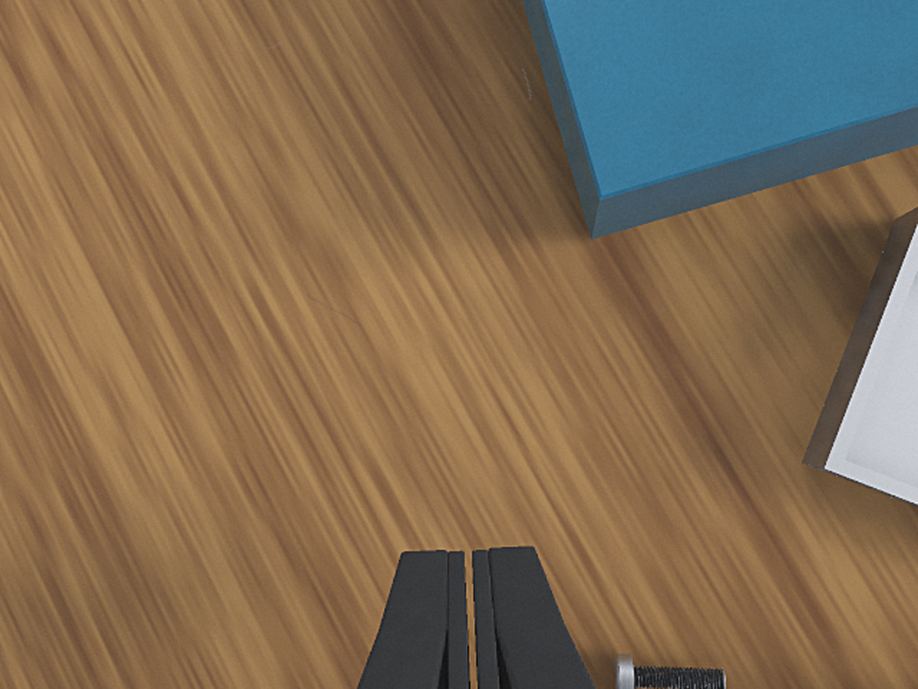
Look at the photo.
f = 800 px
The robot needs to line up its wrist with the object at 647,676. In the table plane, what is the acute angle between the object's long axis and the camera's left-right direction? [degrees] Roughly 0 deg.
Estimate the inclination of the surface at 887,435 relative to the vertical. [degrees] Roughly 90 deg.
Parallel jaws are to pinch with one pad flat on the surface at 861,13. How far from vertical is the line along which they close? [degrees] Roughly 0 deg.
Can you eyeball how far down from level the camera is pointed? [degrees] Roughly 82 deg.
